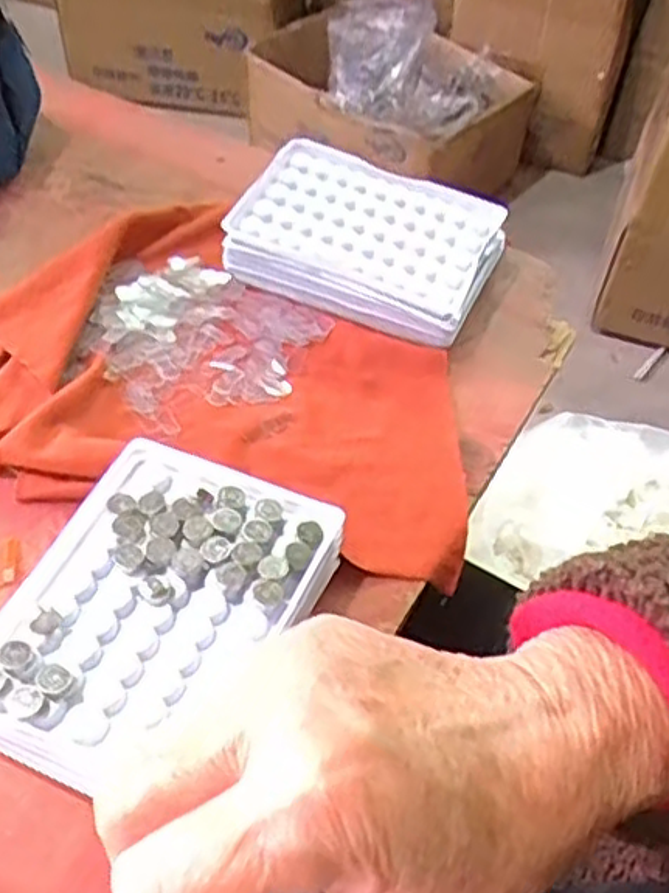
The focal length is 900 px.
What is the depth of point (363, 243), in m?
0.464
